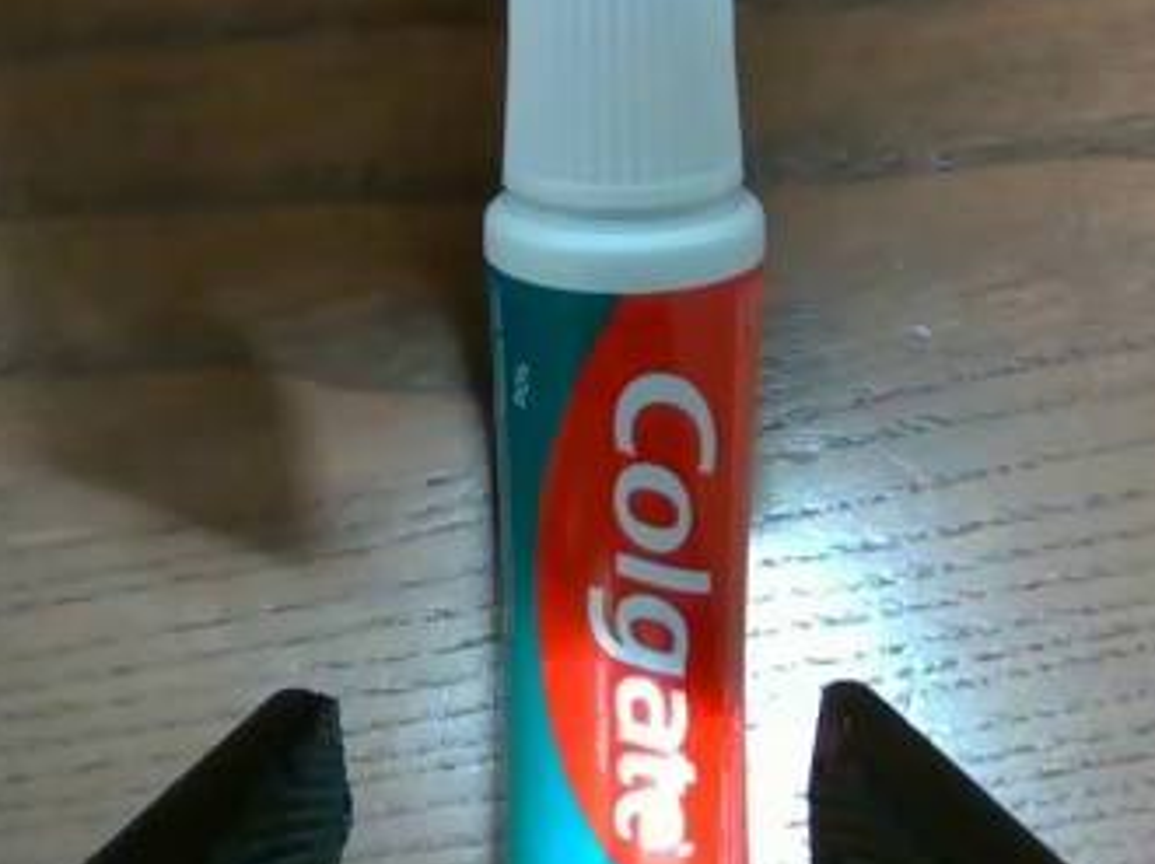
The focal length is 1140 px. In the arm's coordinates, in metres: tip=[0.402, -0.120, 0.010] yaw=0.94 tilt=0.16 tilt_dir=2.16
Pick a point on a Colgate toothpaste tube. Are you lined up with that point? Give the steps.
Colgate toothpaste tube: pixel (624, 515)
Spot straight below the gripper: (538, 736)
Gap right in the image ≈ 0.006 m
Gap up in the image ≈ 0.022 m
Image right, in the arm's axes = (cos(yaw), sin(yaw)) = (cos(0.94), sin(0.94)) = (0.590, 0.808)
Image up, in the arm's axes = (-sin(yaw), cos(yaw)) = (-0.808, 0.590)
Move = gap right · image right + gap up · image up = 0.006 · (0.590, 0.808) + 0.022 · (-0.808, 0.590) = (-0.014, 0.018) m
Target = tip + move = (0.402, -0.120) + (-0.014, 0.018) = (0.388, -0.102) m
Length of the move = √((-0.014)² + 0.018²) = 0.023 m
Lined up (within 0.02 m)? 0.023 ≥ 0.02, so no
